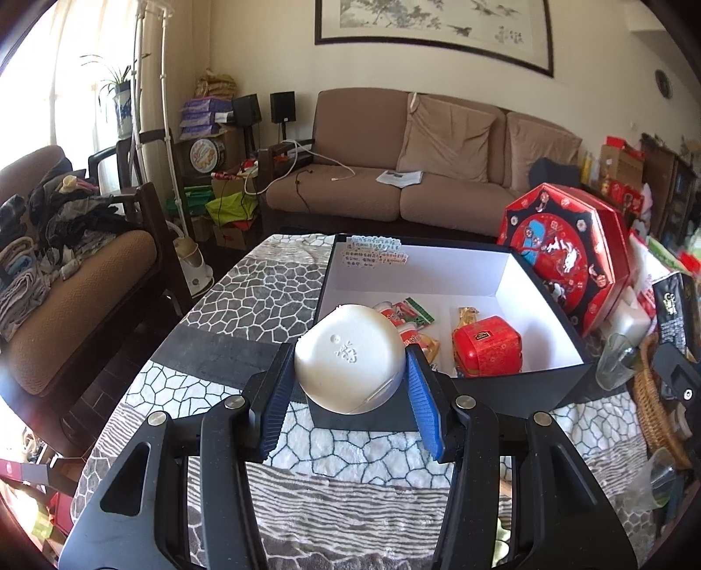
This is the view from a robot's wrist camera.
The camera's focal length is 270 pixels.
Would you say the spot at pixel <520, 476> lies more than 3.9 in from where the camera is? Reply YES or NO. NO
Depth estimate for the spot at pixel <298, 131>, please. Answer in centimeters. 167.6 cm
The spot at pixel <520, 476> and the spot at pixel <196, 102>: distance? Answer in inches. 84.6 in
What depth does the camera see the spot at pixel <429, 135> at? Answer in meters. 1.297 m
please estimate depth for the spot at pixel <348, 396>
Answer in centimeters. 10.3 cm
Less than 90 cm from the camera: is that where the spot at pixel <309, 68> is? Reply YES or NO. NO
